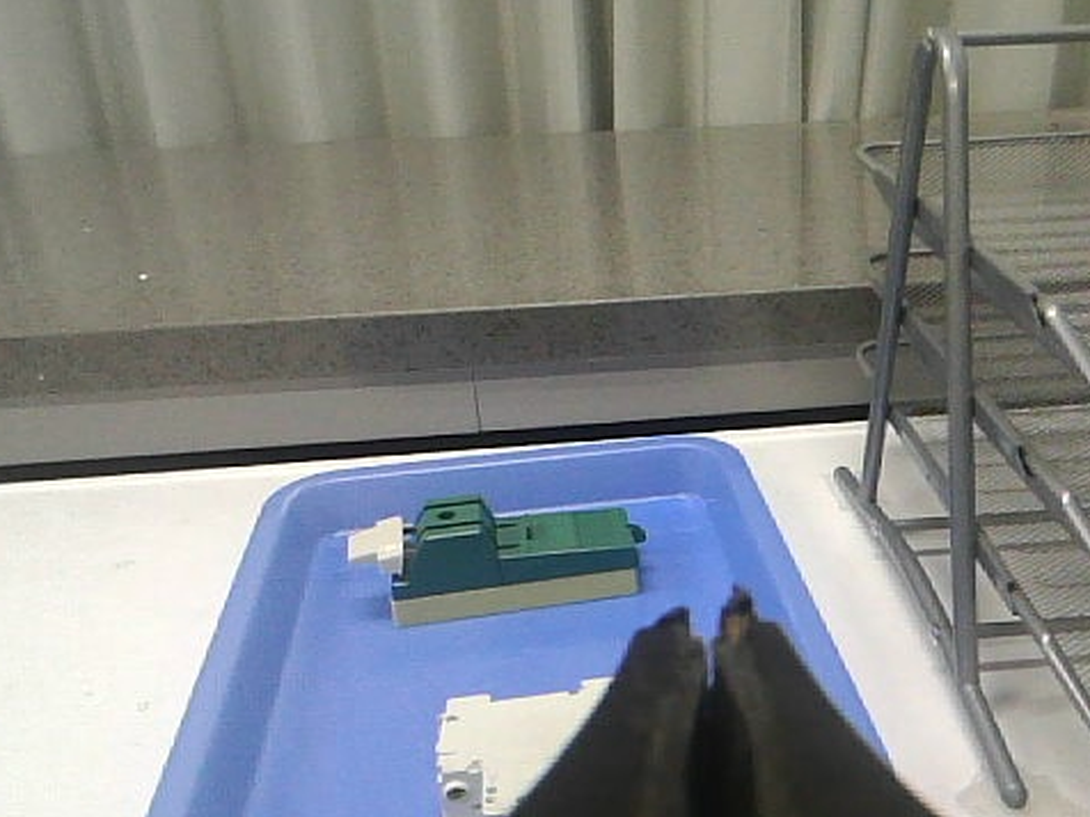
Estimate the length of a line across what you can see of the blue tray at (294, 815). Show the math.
Physical span ≈ 27.6 cm
Opposite edges: (169, 757), (785, 549)
Apparent span = √((785 - 169)² + (757 - 549)²) = 650 px
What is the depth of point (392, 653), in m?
0.523
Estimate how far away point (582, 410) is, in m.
0.736
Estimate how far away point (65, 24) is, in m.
1.149
